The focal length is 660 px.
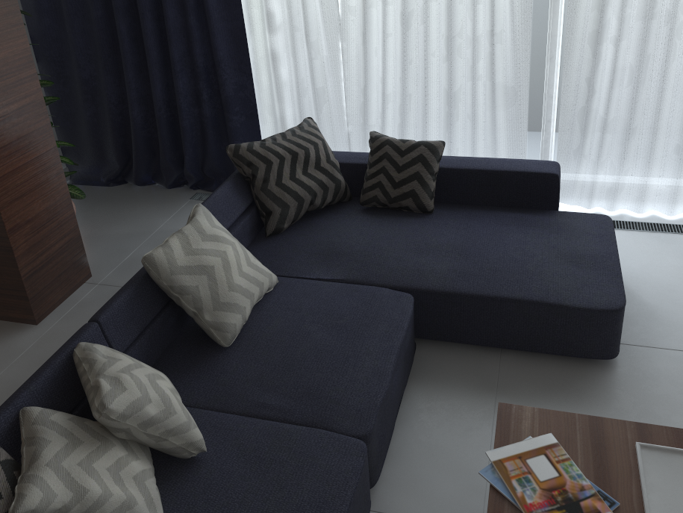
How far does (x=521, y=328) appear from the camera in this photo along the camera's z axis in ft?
9.20

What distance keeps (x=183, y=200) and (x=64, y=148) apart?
1.10 m

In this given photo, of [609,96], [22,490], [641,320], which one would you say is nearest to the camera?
[22,490]

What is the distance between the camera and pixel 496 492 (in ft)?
6.23

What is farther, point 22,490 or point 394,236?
point 394,236

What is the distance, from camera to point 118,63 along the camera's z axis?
436 cm

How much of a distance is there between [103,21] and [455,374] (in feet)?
10.4

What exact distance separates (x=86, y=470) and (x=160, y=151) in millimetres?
3083

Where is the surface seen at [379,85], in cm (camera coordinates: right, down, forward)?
(24, -106, 400)

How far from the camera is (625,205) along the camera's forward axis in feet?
12.8

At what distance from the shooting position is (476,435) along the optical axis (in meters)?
2.53

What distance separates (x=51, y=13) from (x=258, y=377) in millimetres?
3222

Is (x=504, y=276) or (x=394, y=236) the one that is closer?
(x=504, y=276)

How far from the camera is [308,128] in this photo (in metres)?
3.47

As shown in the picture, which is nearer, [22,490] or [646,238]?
[22,490]

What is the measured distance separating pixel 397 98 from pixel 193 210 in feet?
5.74

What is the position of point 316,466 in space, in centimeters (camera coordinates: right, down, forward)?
(-8, 63, 207)

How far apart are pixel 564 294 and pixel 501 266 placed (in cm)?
30

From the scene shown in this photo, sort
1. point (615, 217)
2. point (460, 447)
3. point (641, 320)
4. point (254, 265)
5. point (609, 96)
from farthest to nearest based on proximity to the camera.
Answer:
1. point (615, 217)
2. point (609, 96)
3. point (641, 320)
4. point (254, 265)
5. point (460, 447)

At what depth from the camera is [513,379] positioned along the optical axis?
2772 millimetres

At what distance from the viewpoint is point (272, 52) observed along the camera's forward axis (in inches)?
158

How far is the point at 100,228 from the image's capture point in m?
4.21

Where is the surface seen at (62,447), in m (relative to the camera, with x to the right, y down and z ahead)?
(-0.75, 0.51, 1.82)
